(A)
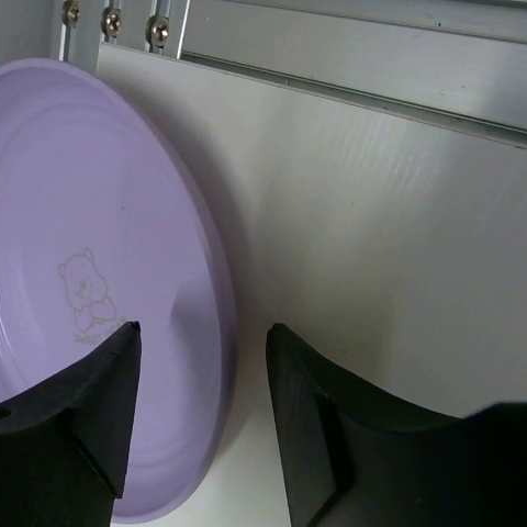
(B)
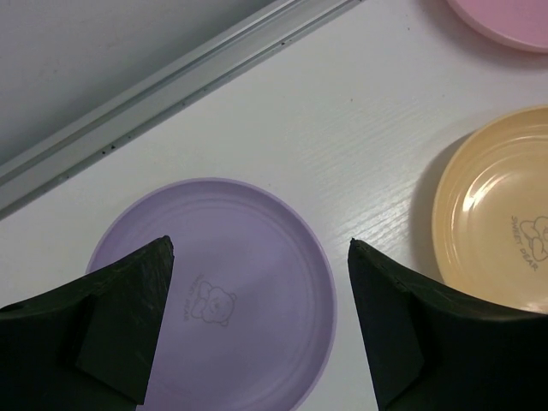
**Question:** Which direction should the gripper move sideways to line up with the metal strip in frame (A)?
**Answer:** right

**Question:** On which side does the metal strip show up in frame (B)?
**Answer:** left

